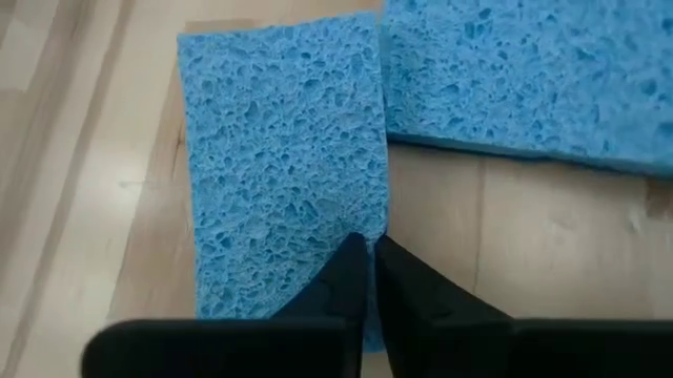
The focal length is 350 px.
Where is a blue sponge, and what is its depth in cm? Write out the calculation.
Pixel: (284, 92)
Opposite edges: (191, 174), (386, 160)
Size in the image = √((386 - 191)² + (174 - 160)²) = 196 px
Real size ≈ 5.8 cm
Depth = focal length · real size / size in the image = 350 · 5.8 / 196 = 10.4 cm
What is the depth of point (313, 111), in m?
0.10
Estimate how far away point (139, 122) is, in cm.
14.2
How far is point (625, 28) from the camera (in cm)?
9.6
